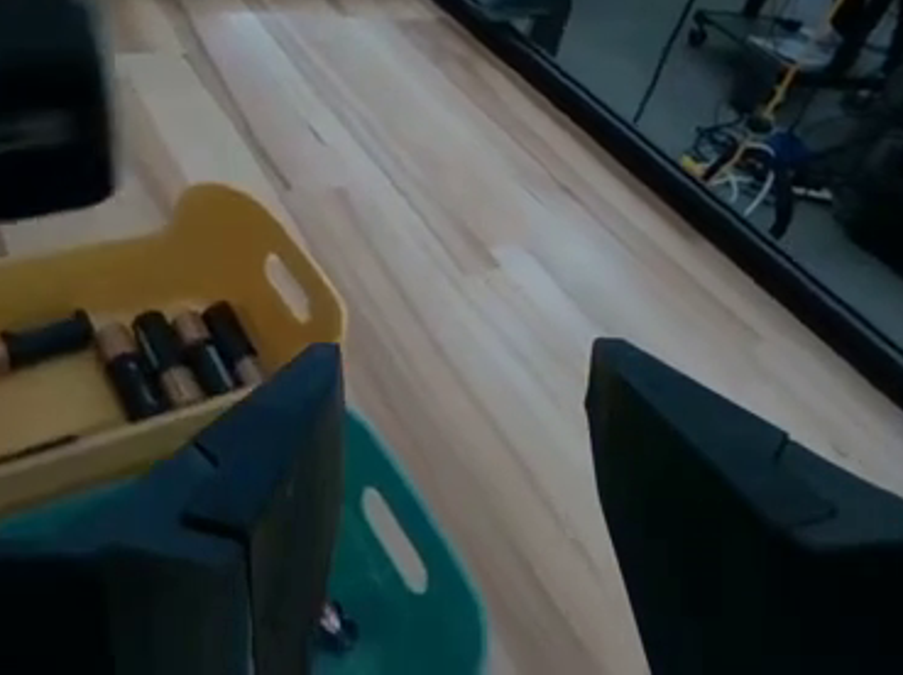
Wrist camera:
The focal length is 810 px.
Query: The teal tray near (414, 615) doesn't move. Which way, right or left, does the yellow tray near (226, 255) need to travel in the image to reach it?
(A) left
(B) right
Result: B
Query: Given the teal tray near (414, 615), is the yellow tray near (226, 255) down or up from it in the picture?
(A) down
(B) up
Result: B
